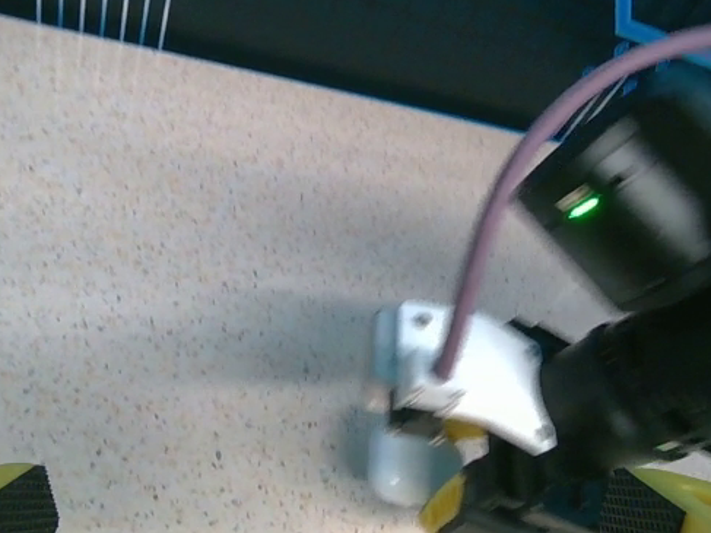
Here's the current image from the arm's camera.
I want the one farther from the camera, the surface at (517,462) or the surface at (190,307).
the surface at (190,307)
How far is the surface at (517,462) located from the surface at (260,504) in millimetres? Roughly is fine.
146 mm
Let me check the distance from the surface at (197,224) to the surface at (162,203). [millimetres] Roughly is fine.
31 mm
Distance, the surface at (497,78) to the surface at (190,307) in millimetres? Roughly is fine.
501 mm
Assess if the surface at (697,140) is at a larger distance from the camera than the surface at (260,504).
no
